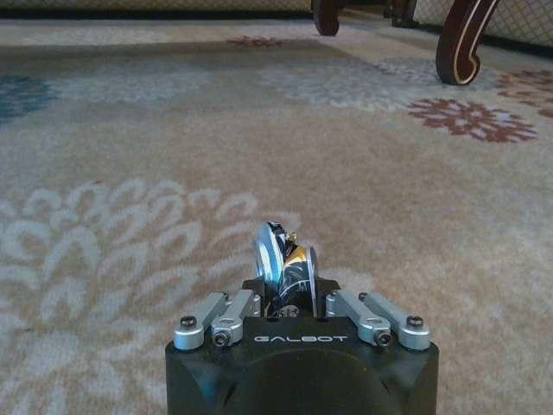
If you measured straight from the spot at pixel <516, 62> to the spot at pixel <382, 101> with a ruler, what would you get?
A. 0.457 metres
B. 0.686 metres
B. 0.686 metres

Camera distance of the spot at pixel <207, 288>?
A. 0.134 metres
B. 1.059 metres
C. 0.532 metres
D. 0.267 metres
D. 0.267 metres

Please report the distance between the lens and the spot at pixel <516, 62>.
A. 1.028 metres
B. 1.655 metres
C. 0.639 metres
A. 1.028 metres

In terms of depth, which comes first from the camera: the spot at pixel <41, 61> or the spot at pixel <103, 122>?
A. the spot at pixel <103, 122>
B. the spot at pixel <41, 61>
A. the spot at pixel <103, 122>

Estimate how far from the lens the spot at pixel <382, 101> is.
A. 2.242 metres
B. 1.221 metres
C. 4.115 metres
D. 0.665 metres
D. 0.665 metres

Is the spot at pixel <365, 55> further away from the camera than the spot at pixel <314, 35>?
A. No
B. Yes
A. No

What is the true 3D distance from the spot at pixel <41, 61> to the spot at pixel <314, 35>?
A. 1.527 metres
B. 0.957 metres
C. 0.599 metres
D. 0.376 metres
B. 0.957 metres

